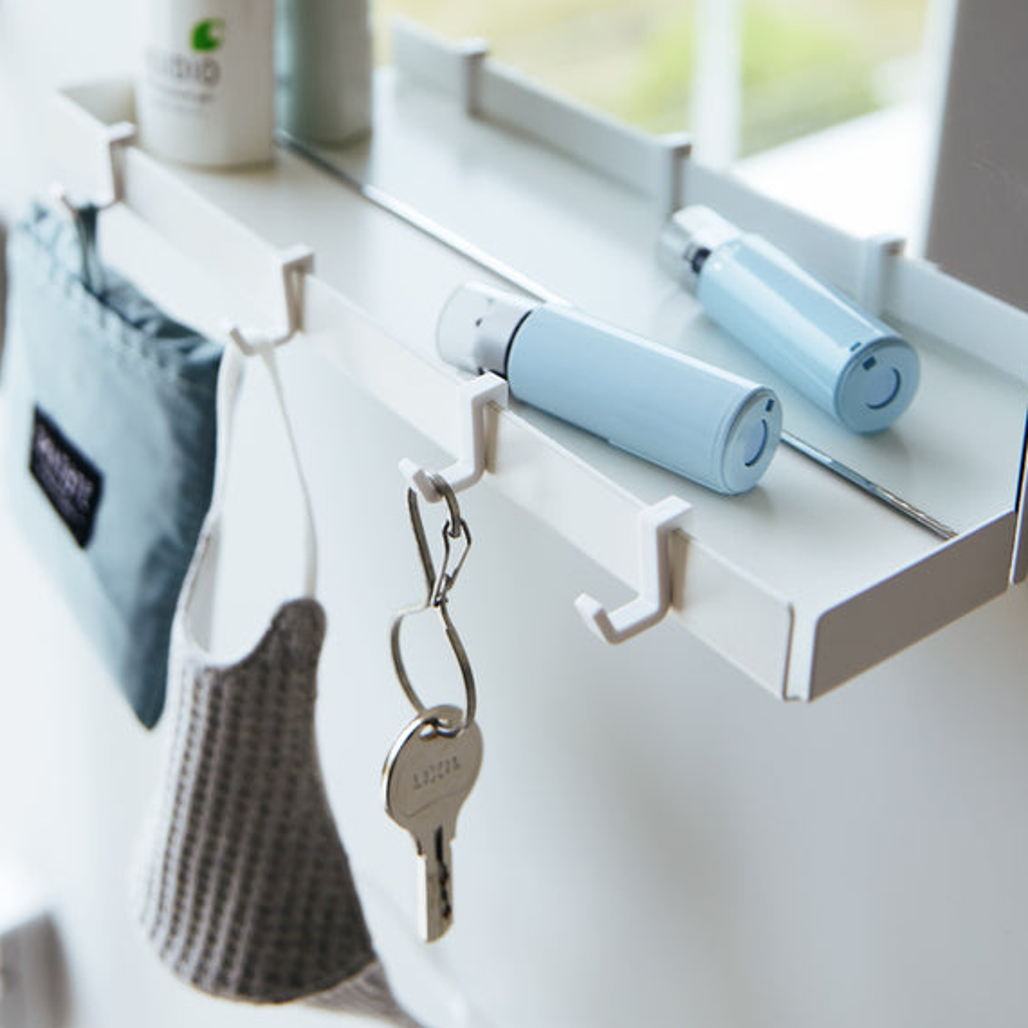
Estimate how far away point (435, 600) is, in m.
0.511
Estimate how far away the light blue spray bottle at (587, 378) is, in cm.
46.2
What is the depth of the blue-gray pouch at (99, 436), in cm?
69.9
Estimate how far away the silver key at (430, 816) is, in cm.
53.0
